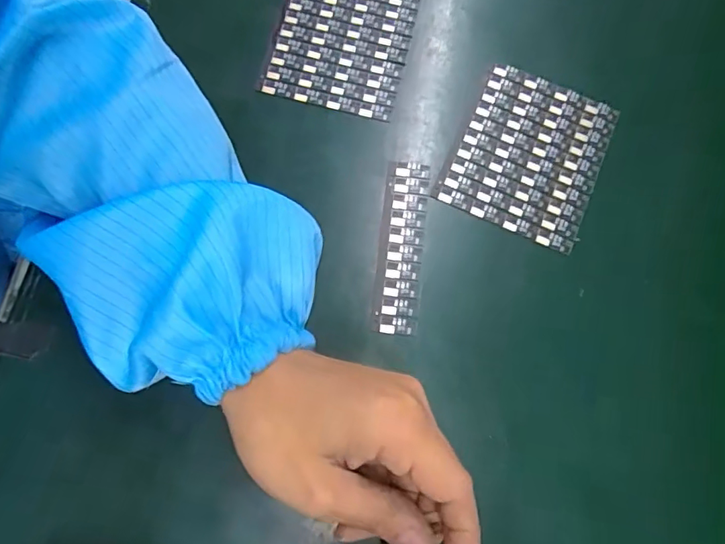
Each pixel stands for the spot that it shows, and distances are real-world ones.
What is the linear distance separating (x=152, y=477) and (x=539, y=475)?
7.75 inches

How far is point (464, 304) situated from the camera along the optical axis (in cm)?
28.3

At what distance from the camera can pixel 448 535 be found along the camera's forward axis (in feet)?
0.692

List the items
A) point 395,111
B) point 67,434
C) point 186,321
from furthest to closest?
point 395,111 → point 67,434 → point 186,321

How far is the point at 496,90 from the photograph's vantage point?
30.9cm

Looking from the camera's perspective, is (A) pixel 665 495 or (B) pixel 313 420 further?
(A) pixel 665 495

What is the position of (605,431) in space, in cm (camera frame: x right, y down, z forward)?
(12.8, 8.4, 27.6)

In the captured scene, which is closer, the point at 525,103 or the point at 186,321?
the point at 186,321

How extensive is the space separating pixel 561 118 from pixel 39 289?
309 mm

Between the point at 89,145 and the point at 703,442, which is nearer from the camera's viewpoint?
the point at 89,145

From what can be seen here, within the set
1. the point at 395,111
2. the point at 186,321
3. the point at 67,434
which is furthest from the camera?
the point at 395,111

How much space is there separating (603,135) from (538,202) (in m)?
0.059

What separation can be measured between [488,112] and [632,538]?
24.1cm

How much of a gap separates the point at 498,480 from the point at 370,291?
0.383 ft

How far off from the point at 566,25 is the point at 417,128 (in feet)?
0.457

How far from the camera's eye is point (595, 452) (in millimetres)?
274

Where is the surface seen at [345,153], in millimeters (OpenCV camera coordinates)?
(-10, -69, 301)

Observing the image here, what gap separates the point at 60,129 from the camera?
0.741ft

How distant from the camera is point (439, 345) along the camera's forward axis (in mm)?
277

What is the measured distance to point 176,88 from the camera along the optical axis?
9.72 inches

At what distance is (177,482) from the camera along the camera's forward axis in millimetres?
260

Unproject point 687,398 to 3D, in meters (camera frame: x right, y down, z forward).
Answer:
(0.179, 0.069, 0.288)

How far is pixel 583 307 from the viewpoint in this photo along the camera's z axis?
28.7 cm
